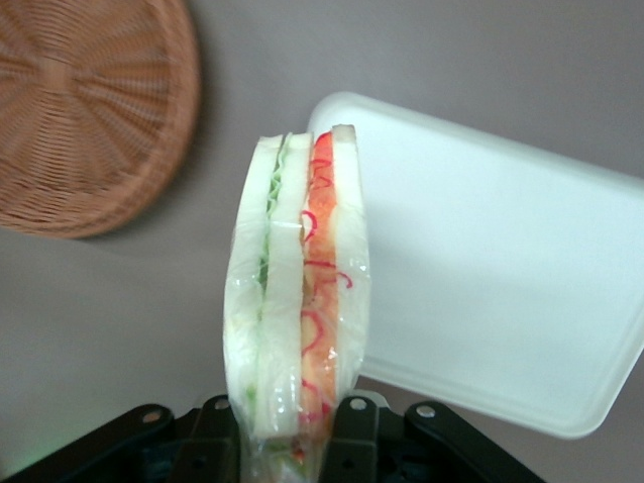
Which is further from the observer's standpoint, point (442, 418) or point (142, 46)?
point (142, 46)

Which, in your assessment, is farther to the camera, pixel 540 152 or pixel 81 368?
pixel 81 368

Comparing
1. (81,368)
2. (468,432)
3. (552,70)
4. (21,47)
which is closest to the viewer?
(468,432)

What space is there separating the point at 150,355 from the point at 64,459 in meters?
0.38

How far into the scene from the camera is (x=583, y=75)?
1.138ft

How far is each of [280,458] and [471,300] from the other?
334 millimetres

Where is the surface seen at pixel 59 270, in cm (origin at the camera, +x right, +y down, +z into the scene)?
(-29.1, 3.2, 43.1)

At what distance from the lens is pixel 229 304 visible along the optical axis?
0.12 m

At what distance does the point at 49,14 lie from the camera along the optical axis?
1.185 feet

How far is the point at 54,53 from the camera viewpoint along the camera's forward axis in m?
0.37

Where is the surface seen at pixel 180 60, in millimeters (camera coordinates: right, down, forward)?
(-114, -145, 314)

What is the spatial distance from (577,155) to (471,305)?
0.17m

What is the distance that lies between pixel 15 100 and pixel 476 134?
1.453 ft

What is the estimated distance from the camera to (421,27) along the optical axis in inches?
13.81

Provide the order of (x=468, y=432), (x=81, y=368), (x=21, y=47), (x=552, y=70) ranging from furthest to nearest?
(x=81, y=368)
(x=21, y=47)
(x=552, y=70)
(x=468, y=432)

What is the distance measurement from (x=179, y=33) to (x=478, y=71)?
10.21 inches

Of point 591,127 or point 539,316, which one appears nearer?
point 591,127

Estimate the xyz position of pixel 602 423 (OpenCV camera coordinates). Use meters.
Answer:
(0.300, 0.195, 0.413)

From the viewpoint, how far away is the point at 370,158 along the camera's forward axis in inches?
14.78

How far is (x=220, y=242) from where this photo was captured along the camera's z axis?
408 mm

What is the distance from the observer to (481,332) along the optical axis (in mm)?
401

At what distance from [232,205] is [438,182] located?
0.20 metres

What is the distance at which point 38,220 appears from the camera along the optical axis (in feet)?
1.21
